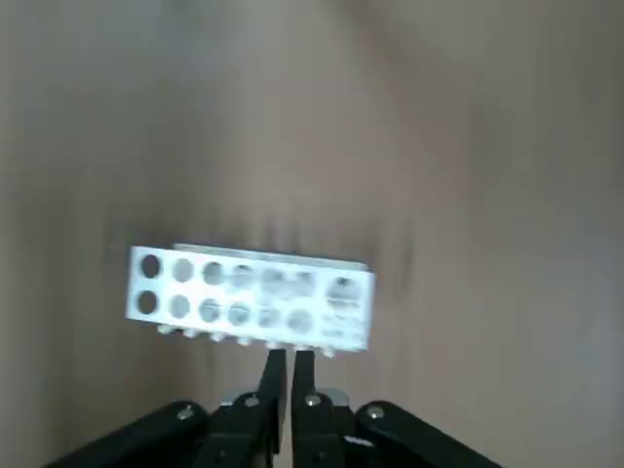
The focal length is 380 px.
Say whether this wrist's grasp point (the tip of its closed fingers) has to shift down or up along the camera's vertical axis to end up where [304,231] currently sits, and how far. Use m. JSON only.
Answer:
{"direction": "up", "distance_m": 0.059}

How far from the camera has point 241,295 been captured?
0.338m

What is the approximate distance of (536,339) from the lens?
16.16 inches

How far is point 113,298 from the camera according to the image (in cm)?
44.8

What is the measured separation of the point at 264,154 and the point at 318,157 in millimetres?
62

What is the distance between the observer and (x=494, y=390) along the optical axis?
1.360 feet

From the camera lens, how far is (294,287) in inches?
13.19

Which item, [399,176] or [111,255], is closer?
[399,176]

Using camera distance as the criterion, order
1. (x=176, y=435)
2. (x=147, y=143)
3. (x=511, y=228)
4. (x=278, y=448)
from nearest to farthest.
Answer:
(x=176, y=435) < (x=278, y=448) < (x=511, y=228) < (x=147, y=143)

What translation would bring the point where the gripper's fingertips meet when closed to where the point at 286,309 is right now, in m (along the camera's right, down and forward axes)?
(-0.016, 0.011, 0.180)

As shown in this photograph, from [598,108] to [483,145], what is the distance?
12.6cm

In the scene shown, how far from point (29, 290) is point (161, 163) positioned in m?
0.227

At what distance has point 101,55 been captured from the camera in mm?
447

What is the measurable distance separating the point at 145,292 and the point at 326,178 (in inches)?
8.69

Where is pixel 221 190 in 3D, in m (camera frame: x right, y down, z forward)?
(-0.106, -0.052, 0.436)

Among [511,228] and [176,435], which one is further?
[511,228]

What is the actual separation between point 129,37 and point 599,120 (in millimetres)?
539

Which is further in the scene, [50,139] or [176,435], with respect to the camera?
[50,139]

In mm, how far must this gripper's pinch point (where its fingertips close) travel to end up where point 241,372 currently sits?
309

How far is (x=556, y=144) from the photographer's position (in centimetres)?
40.7

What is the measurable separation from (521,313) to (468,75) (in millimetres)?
268

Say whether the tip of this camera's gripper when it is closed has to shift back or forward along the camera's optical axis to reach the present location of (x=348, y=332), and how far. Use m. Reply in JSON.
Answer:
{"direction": "forward", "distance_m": 0.175}

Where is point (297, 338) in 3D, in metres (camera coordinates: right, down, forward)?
(-0.014, 0.092, 0.336)

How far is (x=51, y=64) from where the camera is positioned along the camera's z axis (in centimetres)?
45.2

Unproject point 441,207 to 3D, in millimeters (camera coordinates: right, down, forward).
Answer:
(142, -32, 417)

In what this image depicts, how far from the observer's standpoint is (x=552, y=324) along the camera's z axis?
0.409m

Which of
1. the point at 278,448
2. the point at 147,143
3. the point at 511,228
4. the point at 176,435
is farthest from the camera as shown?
the point at 147,143
